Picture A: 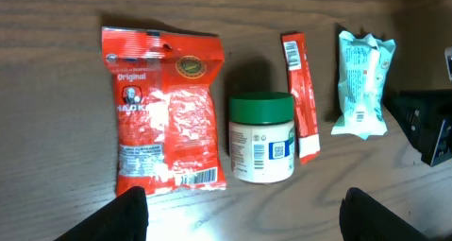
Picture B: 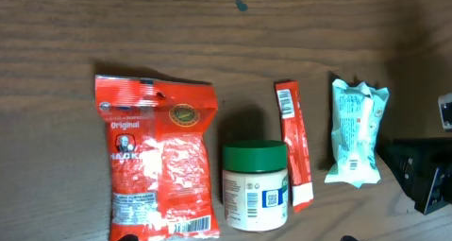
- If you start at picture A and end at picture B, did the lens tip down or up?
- up
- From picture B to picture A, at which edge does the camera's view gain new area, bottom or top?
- bottom
